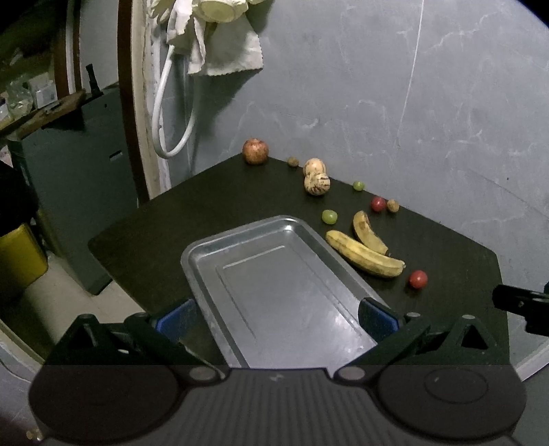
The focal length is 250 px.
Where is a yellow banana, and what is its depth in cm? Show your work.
Pixel: (361, 256)
Opposite edges: (357, 267), (366, 247)
Size in the image = sqrt((366 - 357)**2 + (267 - 247)**2) = 22 px
True size ~ 3.1 cm
Distance = focal length * true size / size in the image = 250 * 3.1 / 22 = 35.2 cm
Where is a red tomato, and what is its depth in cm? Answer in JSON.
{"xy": [418, 278], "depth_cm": 32.7}
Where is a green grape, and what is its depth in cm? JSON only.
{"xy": [328, 215], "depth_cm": 42.9}
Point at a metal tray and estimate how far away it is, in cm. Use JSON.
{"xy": [277, 296], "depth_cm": 31.8}
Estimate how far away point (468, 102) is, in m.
0.324
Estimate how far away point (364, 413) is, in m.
0.040
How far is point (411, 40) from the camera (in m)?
0.315
